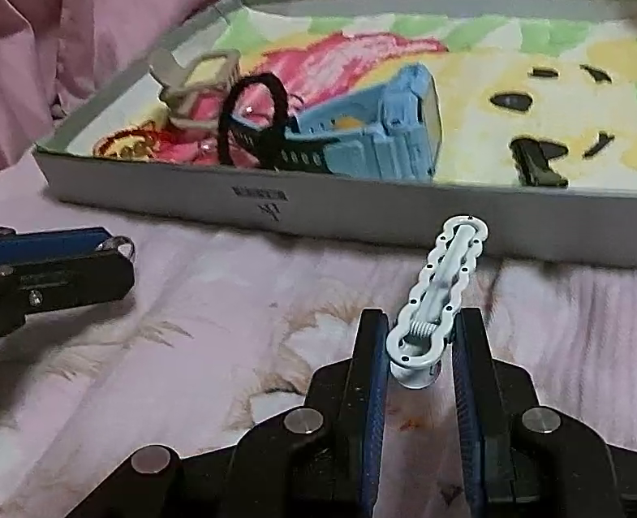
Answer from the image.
(1) Does the camera see the blue watch at <385, 129> at a greater distance than the beige clip at <187, 84>?
A) Yes
B) No
Solution: B
(2) Find the distance between the surface at <636, 345> and the camera.
A) 0.123 m
B) 0.270 m
C) 0.083 m
D) 0.182 m
Solution: A
(3) How far does the camera sit from the surface at <578, 25>?
A) 0.286 m
B) 0.144 m
Solution: A
(4) Need depth of the surface at <239, 38> from the camera.
A) 0.735 m
B) 0.191 m
C) 1.440 m
D) 0.375 m
Solution: D
(5) Estimate the distance from the camera to the surface at <620, 335>.
A) 0.203 m
B) 0.081 m
C) 0.128 m
Solution: C
